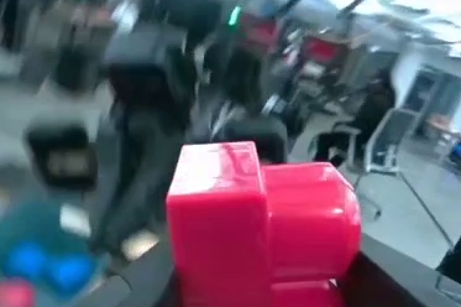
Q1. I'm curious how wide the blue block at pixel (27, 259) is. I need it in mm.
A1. It's about 65 mm across.

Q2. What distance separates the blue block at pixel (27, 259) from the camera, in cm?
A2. Somewhere near 67.9 cm.

